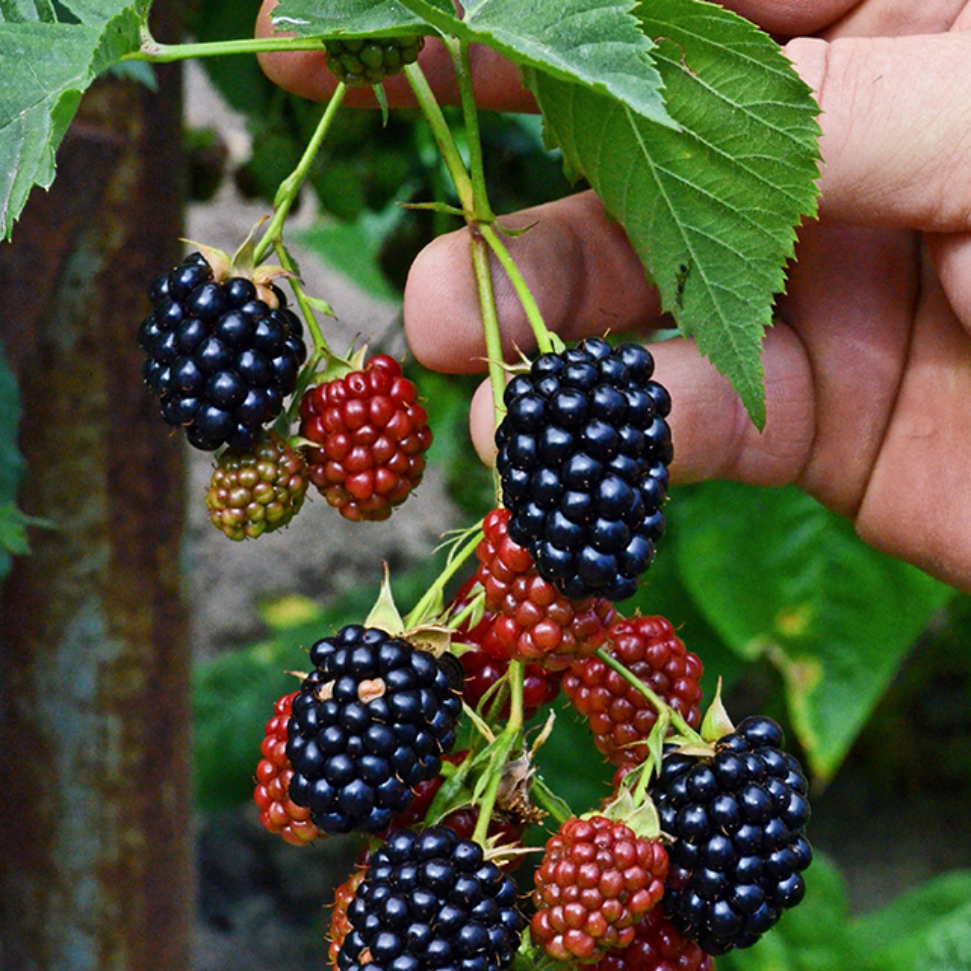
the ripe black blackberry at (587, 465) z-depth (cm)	26
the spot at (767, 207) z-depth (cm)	28
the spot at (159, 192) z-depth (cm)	42
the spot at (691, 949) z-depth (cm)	29
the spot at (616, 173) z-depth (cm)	29
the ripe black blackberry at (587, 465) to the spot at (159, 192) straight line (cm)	18
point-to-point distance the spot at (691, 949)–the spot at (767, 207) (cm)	9
